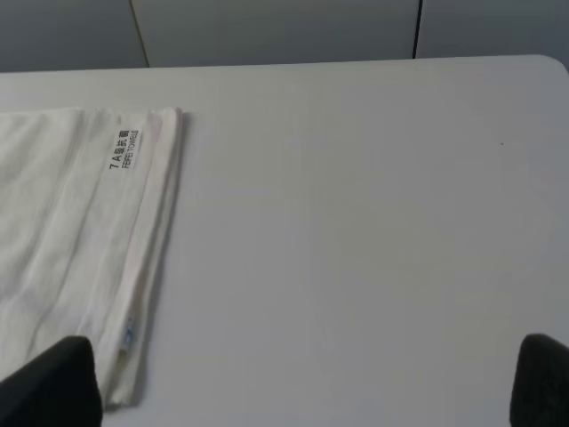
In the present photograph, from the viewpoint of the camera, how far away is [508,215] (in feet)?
1.59

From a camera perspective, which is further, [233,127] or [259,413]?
[233,127]

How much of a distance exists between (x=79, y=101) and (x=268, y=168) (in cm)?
25.8

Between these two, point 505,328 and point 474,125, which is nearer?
point 505,328

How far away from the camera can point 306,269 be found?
459mm

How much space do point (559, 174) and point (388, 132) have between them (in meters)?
0.17

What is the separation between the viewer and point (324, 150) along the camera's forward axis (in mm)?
557

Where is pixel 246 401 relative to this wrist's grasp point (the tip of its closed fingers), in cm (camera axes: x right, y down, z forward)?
(-3.0, 10.1, 26.6)

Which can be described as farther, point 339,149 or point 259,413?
point 339,149

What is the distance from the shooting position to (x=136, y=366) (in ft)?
1.33

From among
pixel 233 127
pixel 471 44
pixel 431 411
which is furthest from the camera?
pixel 471 44

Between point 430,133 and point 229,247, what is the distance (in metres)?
0.25

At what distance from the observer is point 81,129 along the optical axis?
1.963 feet

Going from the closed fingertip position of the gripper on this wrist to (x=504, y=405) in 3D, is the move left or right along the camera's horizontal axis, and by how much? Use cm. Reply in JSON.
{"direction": "right", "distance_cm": 14.8}

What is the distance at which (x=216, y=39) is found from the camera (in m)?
0.78

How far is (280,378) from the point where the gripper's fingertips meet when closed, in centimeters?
29.0

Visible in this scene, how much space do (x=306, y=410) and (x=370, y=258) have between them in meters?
0.14

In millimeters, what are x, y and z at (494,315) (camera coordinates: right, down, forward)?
(165, 76, 419)

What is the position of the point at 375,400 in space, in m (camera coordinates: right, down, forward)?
(0.065, 0.129, 0.380)

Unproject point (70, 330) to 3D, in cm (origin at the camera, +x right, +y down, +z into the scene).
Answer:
(-16.8, 9.0, 42.8)

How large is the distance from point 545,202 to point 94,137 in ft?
1.52

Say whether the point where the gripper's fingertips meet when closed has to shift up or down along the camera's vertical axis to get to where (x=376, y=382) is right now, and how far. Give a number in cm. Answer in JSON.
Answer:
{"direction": "down", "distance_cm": 8.9}

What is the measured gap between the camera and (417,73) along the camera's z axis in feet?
2.10

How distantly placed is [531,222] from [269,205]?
0.23 metres

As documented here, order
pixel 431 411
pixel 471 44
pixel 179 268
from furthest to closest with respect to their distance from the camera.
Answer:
pixel 471 44 → pixel 179 268 → pixel 431 411

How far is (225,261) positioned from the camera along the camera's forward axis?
0.47 meters

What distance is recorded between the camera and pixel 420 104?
1.964 feet
